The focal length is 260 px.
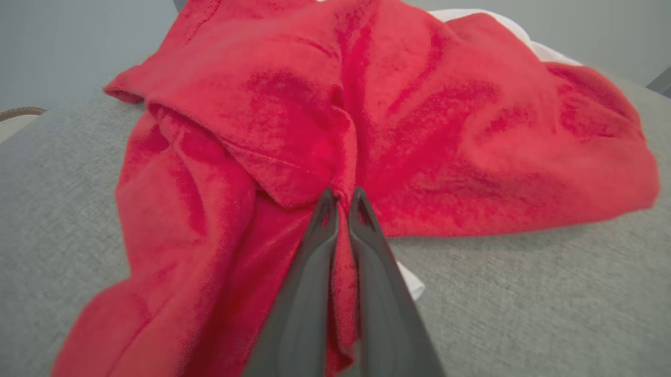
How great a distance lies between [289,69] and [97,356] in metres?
0.114

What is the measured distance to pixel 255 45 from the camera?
93mm

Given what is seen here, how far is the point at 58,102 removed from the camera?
0.144 metres

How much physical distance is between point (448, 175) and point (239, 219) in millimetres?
78

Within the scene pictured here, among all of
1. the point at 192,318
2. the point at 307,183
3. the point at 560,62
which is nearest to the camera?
the point at 192,318

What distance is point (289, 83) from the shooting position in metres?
0.092

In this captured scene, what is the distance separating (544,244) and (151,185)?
16.5 cm

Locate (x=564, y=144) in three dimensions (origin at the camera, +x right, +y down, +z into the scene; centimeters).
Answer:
(10.3, -1.6, 11.1)

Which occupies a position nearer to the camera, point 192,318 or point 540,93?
point 192,318

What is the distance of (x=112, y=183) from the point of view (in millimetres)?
116

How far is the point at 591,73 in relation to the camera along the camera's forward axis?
12.7 cm

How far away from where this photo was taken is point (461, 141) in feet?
0.311

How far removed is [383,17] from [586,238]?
0.448 ft

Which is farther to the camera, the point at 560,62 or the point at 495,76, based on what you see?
the point at 560,62

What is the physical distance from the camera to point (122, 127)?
0.443 ft

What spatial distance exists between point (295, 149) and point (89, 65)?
17.5 cm

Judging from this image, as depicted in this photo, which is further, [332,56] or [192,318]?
[332,56]

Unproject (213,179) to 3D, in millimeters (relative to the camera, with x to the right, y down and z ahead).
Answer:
(-43, 0, 89)

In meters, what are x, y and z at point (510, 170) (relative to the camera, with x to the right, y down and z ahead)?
(0.063, -0.003, 0.090)

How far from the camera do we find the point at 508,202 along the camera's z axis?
9.3 cm

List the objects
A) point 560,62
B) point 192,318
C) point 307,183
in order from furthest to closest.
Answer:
point 560,62, point 307,183, point 192,318

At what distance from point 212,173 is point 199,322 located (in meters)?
0.048

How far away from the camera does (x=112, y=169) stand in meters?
0.120
